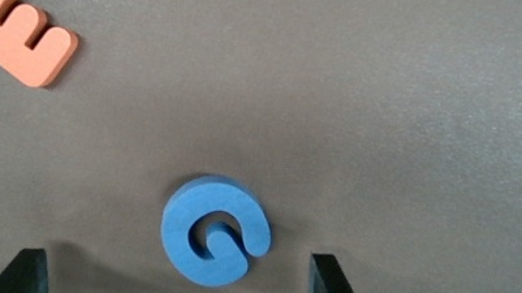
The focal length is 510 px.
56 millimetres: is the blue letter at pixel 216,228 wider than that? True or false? false
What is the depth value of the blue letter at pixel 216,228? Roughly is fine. 15 centimetres
